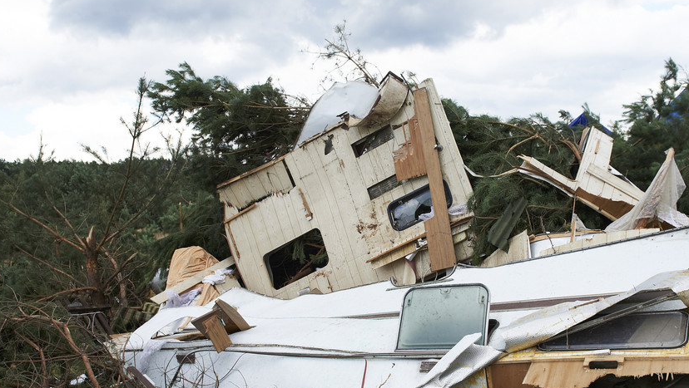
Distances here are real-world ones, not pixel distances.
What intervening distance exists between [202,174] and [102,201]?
1.66 metres

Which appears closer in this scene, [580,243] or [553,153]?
[580,243]

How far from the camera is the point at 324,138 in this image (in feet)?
25.0

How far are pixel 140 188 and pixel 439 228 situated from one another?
432 centimetres

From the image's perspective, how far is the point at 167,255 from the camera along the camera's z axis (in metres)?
9.54

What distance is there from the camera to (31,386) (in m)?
5.15

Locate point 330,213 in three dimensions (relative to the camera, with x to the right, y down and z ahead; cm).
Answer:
(-17, 26, 757)

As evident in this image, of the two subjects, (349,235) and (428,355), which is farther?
(349,235)

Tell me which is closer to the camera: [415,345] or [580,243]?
[415,345]

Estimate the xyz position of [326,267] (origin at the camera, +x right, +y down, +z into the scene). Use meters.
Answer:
(-0.22, 0.96, 7.67)

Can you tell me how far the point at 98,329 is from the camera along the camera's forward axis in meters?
7.06

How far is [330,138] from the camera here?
7.61m

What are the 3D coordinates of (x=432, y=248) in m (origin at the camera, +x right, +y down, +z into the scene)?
(1.04, 0.64, 6.94)

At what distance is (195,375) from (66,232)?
4.31m

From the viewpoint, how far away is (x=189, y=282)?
8288mm

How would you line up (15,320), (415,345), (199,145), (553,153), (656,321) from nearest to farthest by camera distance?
(656,321), (415,345), (15,320), (553,153), (199,145)

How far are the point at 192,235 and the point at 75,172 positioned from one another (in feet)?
43.3

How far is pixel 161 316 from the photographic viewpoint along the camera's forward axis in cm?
719

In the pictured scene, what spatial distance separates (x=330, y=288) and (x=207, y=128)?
9.61 ft

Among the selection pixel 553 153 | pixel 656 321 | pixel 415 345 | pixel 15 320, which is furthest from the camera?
pixel 553 153

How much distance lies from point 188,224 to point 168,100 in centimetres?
200

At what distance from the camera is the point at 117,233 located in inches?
327

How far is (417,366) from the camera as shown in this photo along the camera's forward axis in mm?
4508
